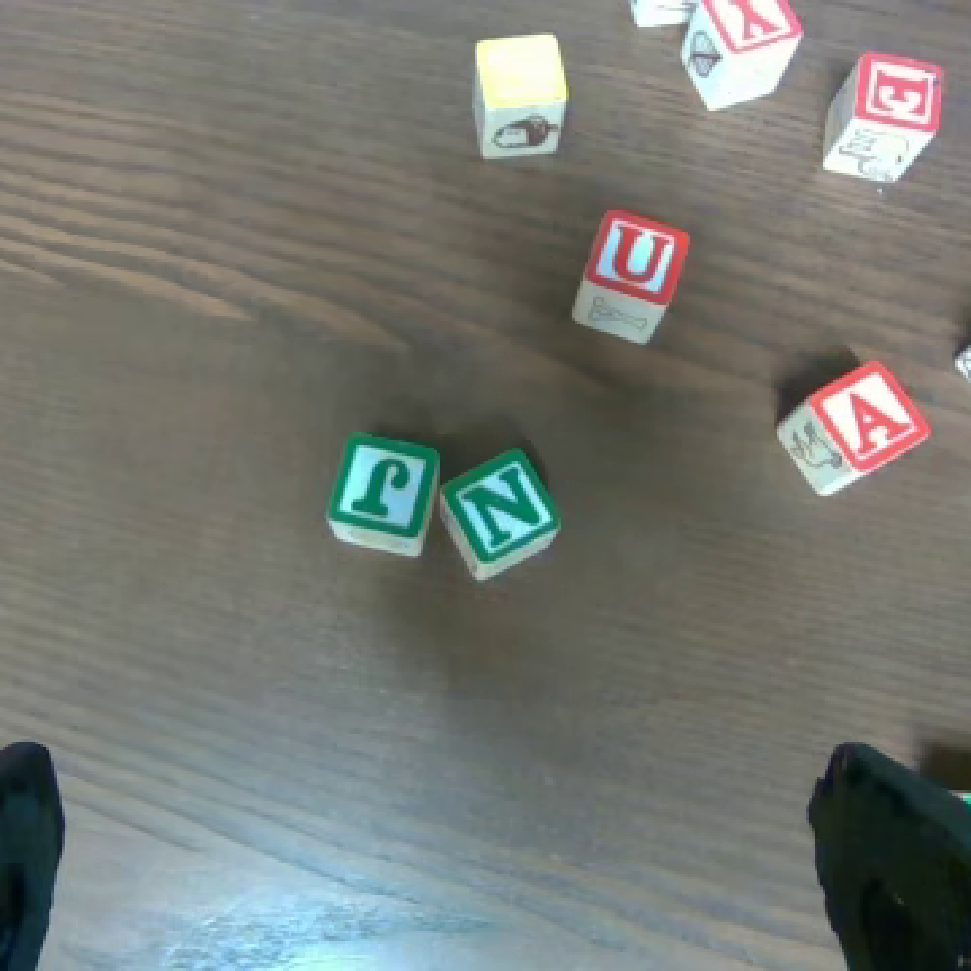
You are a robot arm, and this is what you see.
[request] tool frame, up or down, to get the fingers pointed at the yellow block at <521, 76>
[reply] Up
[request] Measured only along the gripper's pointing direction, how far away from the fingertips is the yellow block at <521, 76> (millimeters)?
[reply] 278 millimeters
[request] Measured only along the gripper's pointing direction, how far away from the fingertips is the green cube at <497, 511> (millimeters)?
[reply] 171 millimeters
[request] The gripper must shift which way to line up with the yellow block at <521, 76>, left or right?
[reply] Right
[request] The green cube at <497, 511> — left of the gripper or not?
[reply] No
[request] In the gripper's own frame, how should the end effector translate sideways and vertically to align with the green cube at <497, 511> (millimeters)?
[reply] Right: 22 millimeters, then down: 54 millimeters
